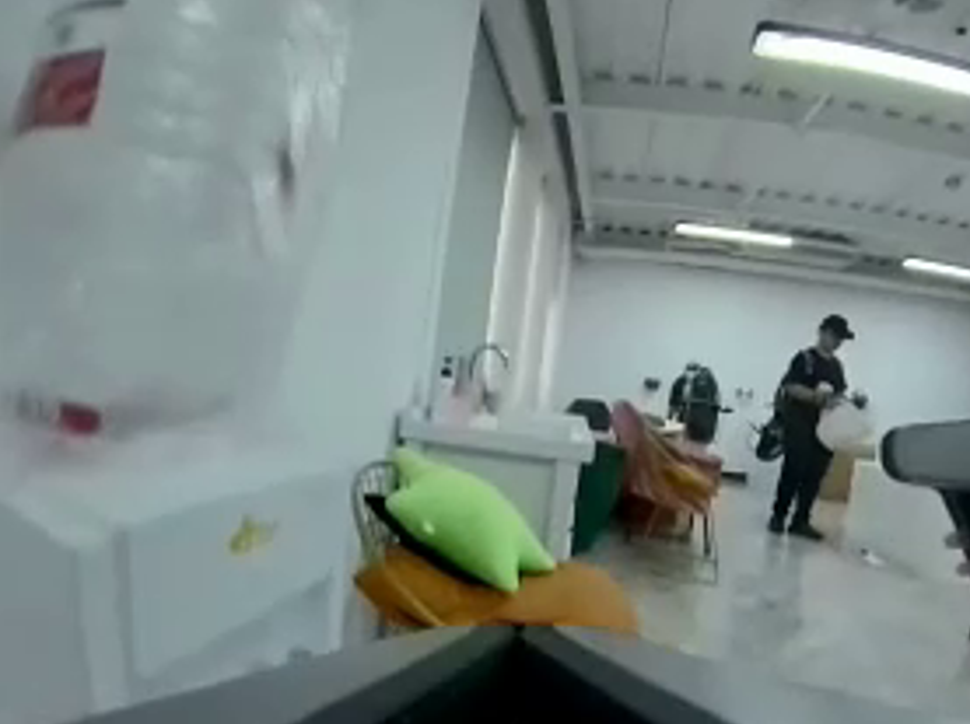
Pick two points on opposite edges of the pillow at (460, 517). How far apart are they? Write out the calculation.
True size ~ 33.1 cm
Edge pixels: (400, 477), (543, 572)
Size in the image = sqrt((543 - 400)**2 + (572 - 477)**2) = 172 px
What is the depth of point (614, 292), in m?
4.968
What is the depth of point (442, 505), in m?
0.918
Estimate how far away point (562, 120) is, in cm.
362.6
